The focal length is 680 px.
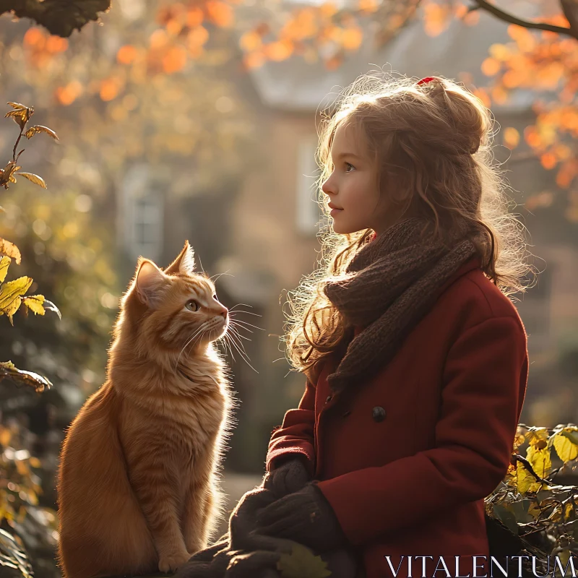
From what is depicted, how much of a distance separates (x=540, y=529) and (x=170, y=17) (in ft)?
18.5

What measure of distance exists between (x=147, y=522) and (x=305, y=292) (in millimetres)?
865

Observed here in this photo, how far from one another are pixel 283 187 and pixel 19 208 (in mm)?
6893

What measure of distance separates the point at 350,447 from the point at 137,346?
0.75m

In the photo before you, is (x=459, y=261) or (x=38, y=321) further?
(x=38, y=321)

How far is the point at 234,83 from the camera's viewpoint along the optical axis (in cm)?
1242

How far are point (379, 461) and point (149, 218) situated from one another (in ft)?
43.3

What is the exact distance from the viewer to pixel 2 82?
7359 millimetres

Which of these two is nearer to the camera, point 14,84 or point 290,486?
point 290,486

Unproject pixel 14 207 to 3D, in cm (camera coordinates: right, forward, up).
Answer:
(-199, 491, 59)

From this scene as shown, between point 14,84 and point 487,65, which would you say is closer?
point 487,65

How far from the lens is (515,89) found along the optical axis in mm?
9344

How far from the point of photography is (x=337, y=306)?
1.72 metres

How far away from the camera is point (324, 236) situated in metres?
2.42

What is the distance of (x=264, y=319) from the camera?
34.1 ft

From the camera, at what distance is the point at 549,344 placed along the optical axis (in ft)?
37.1

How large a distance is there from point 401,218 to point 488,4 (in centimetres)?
107

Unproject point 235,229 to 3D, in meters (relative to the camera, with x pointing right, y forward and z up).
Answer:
(-0.97, 12.24, 1.07)

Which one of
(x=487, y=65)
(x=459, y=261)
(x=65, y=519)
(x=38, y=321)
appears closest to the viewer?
(x=459, y=261)

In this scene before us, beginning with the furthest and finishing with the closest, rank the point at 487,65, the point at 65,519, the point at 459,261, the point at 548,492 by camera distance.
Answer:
the point at 487,65 > the point at 548,492 > the point at 65,519 > the point at 459,261

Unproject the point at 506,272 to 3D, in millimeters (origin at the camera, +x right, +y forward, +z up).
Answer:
(633, 1976, 49)

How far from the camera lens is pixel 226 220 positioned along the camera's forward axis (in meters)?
12.4

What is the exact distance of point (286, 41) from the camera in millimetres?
7609
